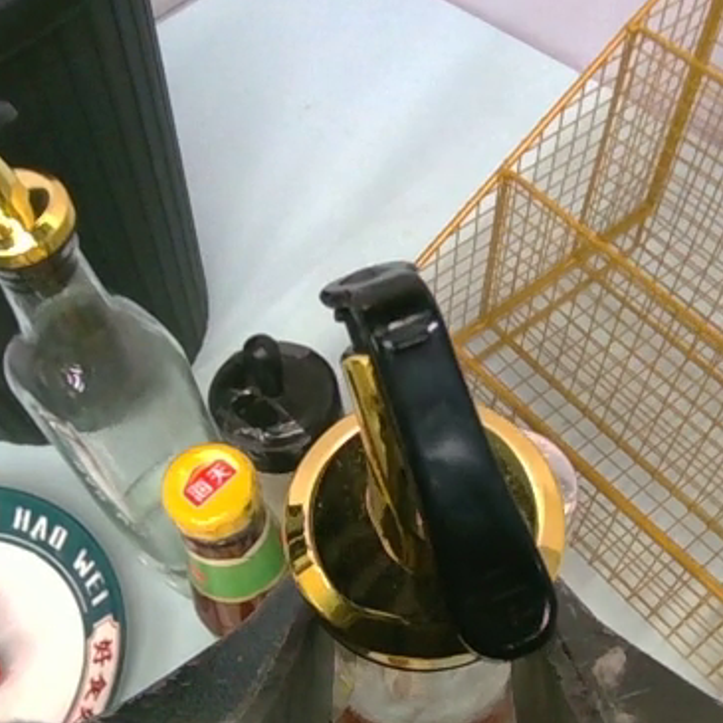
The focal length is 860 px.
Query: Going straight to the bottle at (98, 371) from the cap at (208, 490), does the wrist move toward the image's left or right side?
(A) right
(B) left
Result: (B) left
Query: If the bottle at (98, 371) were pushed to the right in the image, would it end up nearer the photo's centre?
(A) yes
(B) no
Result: (A) yes
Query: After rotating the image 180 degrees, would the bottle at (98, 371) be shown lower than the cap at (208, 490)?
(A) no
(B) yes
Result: (B) yes
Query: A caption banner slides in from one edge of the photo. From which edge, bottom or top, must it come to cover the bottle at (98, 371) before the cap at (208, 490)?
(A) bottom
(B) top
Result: (B) top
